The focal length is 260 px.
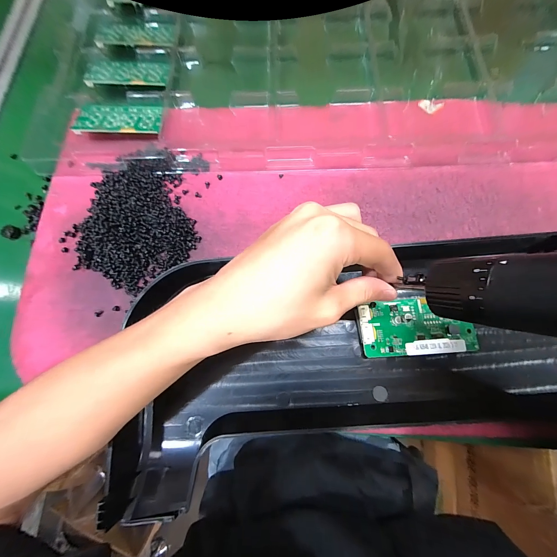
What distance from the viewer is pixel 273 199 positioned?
0.28m

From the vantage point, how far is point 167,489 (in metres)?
0.20

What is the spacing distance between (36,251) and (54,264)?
2.9 centimetres

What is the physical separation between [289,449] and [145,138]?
0.42 meters

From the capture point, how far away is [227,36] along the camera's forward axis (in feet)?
1.13

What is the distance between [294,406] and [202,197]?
8.73 inches

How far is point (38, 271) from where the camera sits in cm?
25.7

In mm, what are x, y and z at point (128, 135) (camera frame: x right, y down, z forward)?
(-168, -160, 296)

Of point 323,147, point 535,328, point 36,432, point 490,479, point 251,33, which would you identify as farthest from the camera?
point 490,479

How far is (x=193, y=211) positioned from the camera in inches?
10.78

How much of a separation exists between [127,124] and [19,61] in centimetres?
21.8

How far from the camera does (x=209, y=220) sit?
27.1 cm

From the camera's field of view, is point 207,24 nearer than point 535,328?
No

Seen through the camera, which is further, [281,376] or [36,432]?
[281,376]

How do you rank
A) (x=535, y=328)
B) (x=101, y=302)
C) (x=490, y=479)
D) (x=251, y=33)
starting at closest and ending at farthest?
(x=535, y=328)
(x=101, y=302)
(x=251, y=33)
(x=490, y=479)

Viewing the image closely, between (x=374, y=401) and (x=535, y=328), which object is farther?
(x=374, y=401)

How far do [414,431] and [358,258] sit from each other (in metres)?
0.17

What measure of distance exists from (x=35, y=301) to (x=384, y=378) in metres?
0.33

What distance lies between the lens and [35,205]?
282 mm

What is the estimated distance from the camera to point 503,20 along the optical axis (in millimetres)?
348

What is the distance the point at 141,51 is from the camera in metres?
0.32

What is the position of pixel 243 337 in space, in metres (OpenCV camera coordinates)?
(-0.020, 0.033, 0.146)

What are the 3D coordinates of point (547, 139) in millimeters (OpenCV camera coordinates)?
(283, -146, 277)
